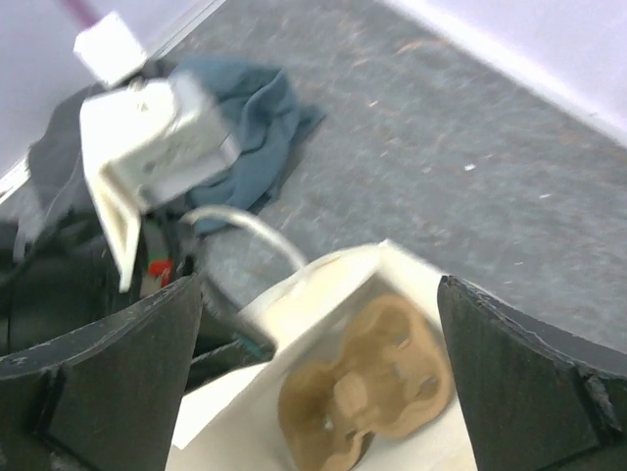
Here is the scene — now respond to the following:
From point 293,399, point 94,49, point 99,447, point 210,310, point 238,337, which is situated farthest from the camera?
point 293,399

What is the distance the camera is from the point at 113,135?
136 mm

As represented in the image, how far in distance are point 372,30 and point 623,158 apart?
383mm

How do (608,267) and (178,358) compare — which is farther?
(608,267)

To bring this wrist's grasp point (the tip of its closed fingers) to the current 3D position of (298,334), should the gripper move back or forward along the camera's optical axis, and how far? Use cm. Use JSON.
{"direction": "forward", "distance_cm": 12.1}

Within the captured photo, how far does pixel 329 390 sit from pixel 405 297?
0.126 m

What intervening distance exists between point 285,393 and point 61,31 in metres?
0.572

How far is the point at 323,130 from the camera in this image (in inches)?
22.82

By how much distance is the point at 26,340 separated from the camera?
0.524 feet

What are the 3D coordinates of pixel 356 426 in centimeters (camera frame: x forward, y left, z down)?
(37.4, -3.8, 16.9)

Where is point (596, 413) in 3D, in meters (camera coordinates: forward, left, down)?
(0.063, -0.043, 0.027)

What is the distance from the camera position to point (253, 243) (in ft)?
1.765

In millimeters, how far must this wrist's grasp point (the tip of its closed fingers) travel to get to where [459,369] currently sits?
54

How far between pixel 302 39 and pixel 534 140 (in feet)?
1.181

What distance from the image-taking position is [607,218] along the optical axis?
506 mm

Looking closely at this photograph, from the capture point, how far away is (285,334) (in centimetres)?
26.5

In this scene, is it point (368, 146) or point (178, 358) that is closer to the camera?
point (178, 358)

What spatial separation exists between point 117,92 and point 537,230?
1.639ft

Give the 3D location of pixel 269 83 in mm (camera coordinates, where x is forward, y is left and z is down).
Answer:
(492, 50, -175)

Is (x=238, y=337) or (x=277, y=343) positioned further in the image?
(x=277, y=343)

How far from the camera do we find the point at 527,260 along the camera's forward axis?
1.639 feet

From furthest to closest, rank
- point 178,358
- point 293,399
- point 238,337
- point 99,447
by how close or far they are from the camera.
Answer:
point 293,399, point 238,337, point 178,358, point 99,447

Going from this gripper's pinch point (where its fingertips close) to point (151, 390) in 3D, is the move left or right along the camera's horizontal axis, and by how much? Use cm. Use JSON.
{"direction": "left", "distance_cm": 4.3}

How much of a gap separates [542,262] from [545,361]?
47.9cm

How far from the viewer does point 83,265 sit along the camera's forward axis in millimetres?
172

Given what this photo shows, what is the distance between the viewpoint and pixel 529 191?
20.72 inches

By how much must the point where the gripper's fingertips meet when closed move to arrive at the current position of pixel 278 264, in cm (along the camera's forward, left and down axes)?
(37.7, 4.5, 1.9)
